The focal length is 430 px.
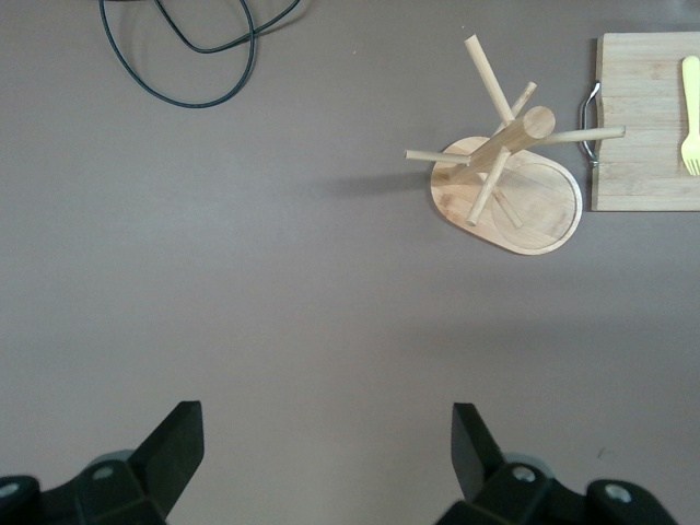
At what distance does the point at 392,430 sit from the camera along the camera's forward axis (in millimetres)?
634

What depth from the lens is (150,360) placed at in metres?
0.64

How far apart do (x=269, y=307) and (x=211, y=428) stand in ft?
0.68

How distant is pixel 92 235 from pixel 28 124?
0.606 feet

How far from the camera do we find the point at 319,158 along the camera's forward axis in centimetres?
60.9

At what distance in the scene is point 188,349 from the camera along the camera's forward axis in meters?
0.63

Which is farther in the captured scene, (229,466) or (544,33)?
(229,466)

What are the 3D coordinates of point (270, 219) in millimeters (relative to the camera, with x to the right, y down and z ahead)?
(-120, -70, 617)

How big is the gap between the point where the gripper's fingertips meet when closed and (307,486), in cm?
55.4

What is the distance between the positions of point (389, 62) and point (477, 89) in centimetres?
12.9

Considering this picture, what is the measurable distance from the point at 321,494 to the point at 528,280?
449 mm

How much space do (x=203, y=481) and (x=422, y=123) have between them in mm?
630

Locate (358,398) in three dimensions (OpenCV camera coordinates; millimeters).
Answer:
(7, 196, 632)

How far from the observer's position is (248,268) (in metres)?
0.62

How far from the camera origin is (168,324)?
63.1cm

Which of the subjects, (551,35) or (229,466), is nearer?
(551,35)

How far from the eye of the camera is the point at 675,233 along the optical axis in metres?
0.60

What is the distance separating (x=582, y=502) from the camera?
0.10 m

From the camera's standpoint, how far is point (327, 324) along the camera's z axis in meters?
0.62

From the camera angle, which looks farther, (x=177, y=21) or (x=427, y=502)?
(x=427, y=502)

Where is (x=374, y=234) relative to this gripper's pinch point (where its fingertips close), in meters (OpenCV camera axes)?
(0.041, -0.109, 0.450)

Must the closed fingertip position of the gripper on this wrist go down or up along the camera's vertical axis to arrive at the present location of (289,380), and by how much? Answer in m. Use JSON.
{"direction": "down", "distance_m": 0.106}

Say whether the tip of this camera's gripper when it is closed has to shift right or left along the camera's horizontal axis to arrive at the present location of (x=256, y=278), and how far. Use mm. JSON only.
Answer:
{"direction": "left", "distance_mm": 132}

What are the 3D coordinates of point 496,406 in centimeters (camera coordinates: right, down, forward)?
(21.2, 20.7, 62.7)

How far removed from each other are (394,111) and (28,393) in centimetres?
69.4
